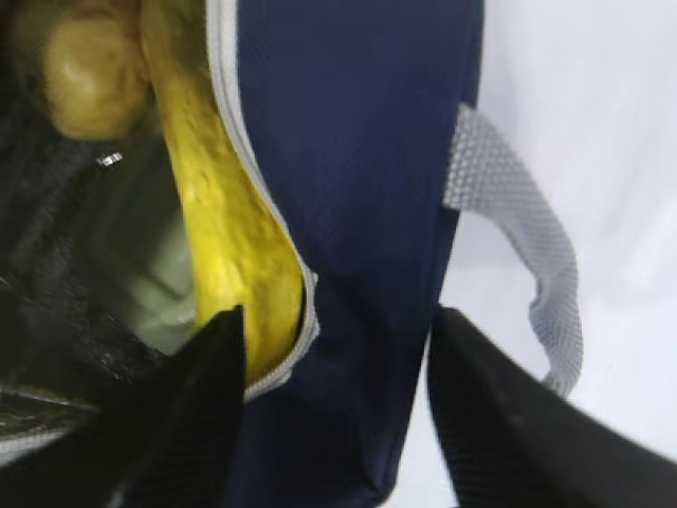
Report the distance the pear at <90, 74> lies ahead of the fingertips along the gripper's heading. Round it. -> ~13 centimetres.
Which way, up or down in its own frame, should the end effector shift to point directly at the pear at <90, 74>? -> Up.
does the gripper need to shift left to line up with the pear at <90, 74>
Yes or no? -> Yes.
